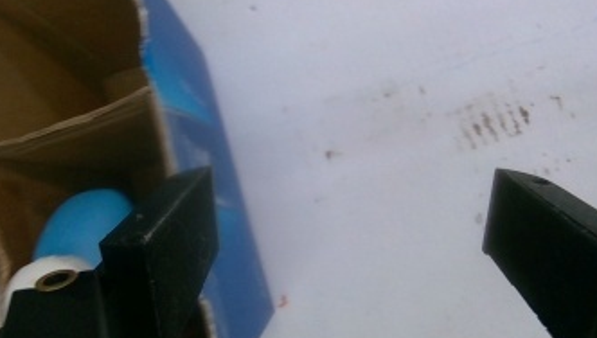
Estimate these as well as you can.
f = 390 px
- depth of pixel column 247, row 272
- 28.1 cm
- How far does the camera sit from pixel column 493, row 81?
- 34.9 cm
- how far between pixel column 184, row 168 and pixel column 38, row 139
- 7.5 cm
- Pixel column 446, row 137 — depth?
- 34.6 cm
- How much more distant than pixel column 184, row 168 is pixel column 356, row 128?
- 14.9 cm
